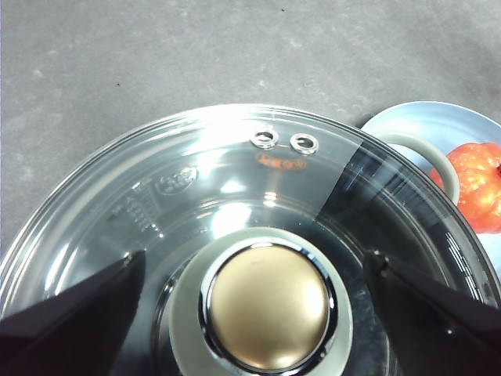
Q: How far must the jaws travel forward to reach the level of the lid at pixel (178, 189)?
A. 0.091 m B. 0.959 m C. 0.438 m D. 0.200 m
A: A
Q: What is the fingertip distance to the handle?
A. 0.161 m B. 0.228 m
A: A
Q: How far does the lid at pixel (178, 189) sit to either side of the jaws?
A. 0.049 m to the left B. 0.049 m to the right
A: A
